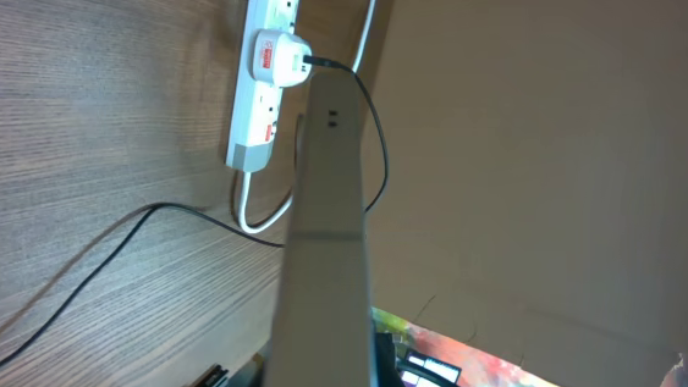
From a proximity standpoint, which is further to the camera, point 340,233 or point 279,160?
point 279,160

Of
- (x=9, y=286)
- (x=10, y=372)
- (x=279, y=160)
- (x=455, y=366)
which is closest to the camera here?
(x=9, y=286)

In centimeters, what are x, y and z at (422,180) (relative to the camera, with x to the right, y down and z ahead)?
(15.2, -2.6, 77.9)

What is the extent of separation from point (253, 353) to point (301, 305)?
67.4 centimetres

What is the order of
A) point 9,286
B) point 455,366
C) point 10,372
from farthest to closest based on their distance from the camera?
1. point 455,366
2. point 10,372
3. point 9,286

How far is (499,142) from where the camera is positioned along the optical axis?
0.711 m

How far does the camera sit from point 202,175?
401mm

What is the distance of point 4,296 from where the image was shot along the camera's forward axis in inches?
10.02

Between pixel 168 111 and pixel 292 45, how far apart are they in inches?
5.07

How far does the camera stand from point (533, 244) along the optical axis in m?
0.729

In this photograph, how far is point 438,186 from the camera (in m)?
0.770

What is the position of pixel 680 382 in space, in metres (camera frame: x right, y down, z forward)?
(1.708, 0.964, 2.029)

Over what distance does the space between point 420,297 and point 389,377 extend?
80.7cm

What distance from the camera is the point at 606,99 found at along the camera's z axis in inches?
25.23

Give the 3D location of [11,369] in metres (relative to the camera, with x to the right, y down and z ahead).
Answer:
(-0.242, 0.128, 0.276)

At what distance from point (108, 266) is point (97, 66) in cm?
16.4

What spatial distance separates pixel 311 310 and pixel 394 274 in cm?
80.3

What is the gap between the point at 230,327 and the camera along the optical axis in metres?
0.563

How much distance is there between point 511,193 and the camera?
28.45 inches

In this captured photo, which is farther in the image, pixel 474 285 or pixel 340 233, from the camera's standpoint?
pixel 474 285

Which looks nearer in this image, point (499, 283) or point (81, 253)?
point (81, 253)

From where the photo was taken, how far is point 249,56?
0.388 meters

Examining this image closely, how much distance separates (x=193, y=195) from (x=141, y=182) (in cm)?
7.1
